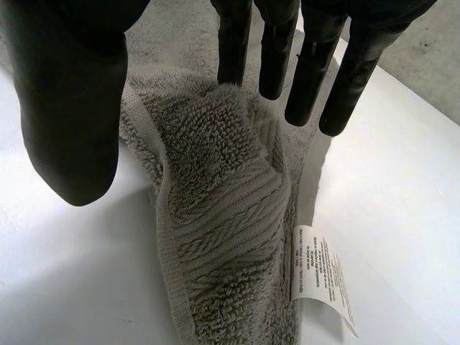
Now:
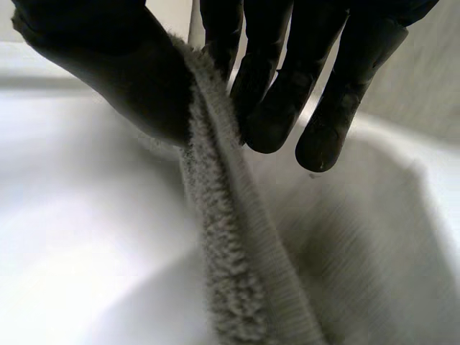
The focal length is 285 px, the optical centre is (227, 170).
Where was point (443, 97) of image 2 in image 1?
[414, 30]
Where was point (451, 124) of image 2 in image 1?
[411, 60]
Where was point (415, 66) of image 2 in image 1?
out of view
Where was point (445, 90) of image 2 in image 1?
[418, 23]
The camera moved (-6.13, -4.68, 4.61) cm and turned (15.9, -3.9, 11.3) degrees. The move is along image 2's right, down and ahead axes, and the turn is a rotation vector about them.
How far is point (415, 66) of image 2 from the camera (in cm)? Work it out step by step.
Same point in image 1: out of view, so can't triangulate
Depth ~ 57.5 cm
